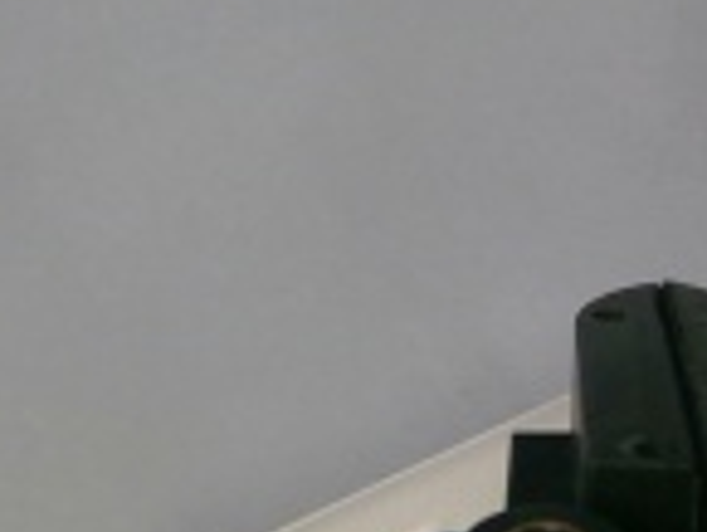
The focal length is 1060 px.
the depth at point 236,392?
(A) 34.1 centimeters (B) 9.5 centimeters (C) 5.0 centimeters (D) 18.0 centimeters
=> (D)
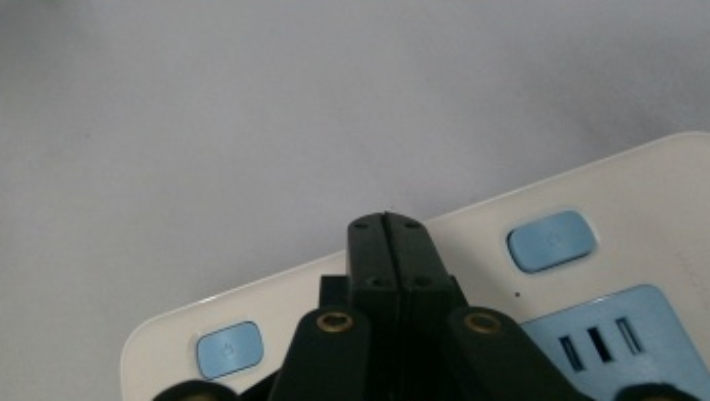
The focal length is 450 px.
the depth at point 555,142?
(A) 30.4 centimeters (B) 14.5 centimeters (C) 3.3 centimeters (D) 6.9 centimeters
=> (B)
